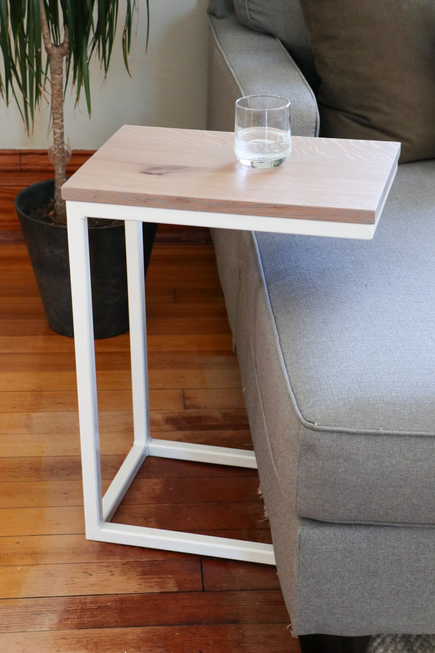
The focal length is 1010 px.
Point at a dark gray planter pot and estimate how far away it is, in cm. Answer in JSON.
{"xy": [59, 267], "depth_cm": 207.5}
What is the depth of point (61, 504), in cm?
168.8
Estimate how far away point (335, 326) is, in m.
1.36
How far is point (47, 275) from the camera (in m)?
2.10
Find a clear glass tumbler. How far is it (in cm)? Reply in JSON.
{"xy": [262, 130], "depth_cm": 137.1}
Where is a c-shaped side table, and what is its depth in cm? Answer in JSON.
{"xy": [199, 201], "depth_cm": 128.6}
